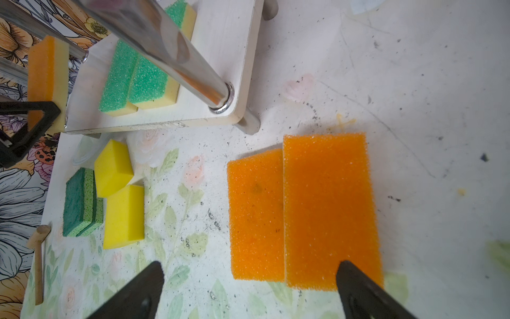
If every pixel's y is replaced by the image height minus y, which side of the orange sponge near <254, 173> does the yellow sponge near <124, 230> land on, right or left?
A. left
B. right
A
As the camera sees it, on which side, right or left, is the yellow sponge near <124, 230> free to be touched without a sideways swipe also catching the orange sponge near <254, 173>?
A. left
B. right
A
